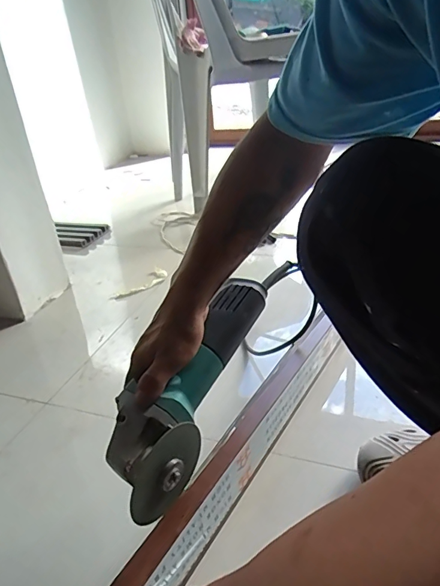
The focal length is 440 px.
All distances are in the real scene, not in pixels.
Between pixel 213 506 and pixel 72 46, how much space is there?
225.5 cm

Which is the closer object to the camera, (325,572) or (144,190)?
(325,572)

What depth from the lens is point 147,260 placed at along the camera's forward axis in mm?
1140

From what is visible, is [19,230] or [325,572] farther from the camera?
[19,230]

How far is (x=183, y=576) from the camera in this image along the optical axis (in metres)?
0.43

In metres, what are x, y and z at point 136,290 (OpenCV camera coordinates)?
(-0.190, -0.006, 1.010)

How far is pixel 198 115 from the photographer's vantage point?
1346mm

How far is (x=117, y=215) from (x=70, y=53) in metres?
1.01

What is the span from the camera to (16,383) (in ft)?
2.42

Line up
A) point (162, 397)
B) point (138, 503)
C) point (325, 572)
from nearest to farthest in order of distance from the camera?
1. point (325, 572)
2. point (138, 503)
3. point (162, 397)

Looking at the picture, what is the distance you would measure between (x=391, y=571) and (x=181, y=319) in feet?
1.05

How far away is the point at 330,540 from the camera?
0.18 metres

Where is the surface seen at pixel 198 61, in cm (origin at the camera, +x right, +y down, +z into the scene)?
(-6.3, -66.9, 127.8)

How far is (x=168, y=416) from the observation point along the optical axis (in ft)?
1.38

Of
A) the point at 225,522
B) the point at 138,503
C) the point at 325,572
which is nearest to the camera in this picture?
the point at 325,572

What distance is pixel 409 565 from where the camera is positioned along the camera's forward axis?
0.455 ft

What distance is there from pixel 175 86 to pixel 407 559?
1534mm

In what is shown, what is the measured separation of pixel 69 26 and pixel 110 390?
6.671 feet

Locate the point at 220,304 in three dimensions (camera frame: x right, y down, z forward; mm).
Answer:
(0, 13, 508)

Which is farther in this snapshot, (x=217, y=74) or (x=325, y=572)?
(x=217, y=74)

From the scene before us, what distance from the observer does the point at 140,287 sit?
3.347 ft

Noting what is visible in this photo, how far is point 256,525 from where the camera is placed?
498 mm

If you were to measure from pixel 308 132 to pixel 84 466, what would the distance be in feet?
1.62
